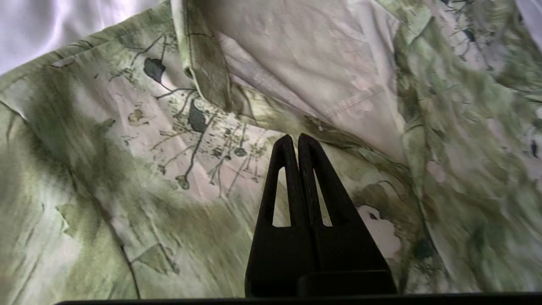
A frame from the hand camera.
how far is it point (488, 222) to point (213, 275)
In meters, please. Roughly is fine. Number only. 0.27
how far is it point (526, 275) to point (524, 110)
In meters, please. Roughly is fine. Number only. 0.21
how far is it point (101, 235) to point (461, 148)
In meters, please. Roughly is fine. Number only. 0.33
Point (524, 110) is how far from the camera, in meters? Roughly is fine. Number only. 0.35
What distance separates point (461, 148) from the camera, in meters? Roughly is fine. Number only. 0.29
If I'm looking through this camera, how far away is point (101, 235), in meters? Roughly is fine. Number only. 0.16
